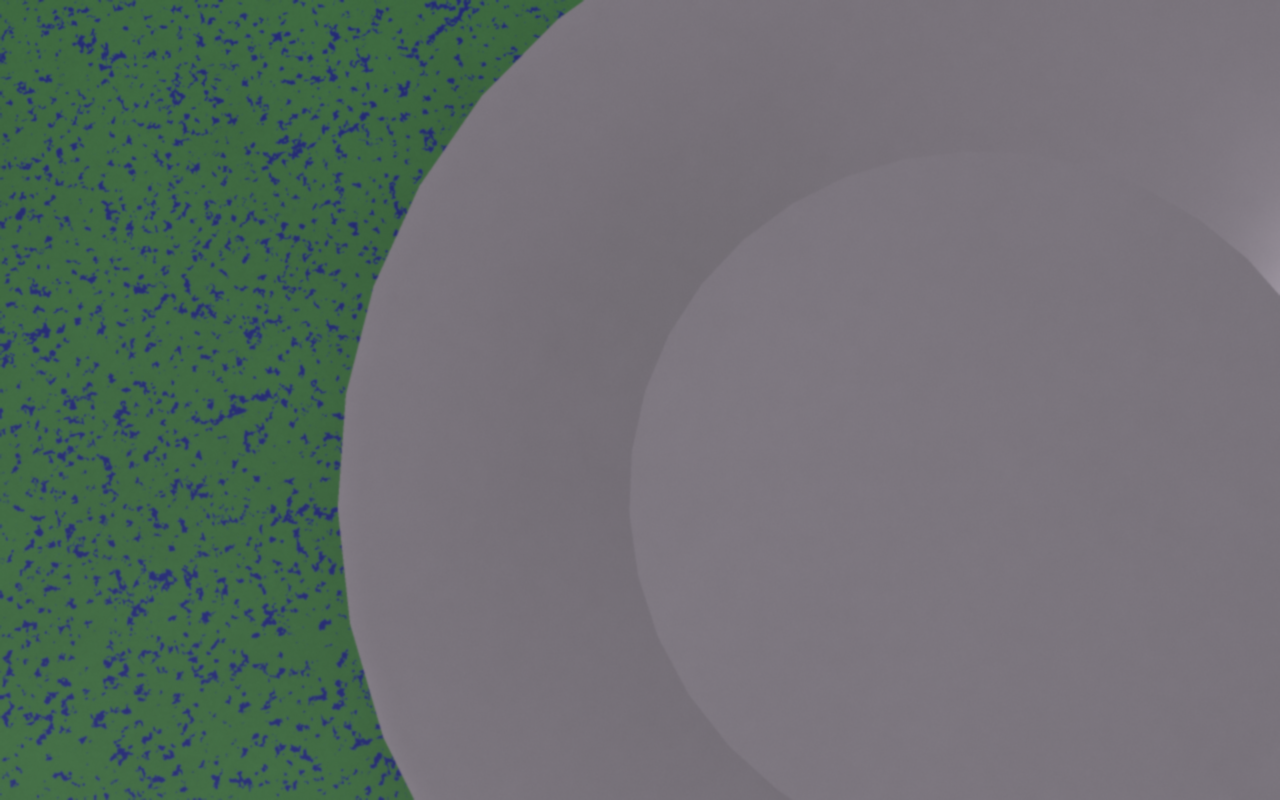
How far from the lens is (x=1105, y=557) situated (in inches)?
12.76

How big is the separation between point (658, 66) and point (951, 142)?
0.045 meters

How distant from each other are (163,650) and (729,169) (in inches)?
4.17

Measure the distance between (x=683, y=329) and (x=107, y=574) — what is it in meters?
0.089

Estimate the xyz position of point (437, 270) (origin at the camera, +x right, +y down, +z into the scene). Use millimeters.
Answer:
(-28, -18, 322)

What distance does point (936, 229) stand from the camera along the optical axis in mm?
336

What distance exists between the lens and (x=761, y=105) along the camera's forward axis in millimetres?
335

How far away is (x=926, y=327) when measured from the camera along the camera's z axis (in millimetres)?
333

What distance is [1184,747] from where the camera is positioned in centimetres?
31.8

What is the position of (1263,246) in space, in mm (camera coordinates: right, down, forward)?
(90, -22, 335)

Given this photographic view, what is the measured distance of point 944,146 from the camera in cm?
33.9

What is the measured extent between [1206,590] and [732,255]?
0.270 ft

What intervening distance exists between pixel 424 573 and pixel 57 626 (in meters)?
0.055

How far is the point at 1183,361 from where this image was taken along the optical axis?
331 mm

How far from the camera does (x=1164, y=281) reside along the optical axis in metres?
0.334

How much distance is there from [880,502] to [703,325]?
3.6cm

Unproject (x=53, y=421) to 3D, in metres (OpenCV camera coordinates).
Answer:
(-0.085, 0.003, 0.333)

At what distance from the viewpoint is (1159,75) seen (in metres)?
0.336
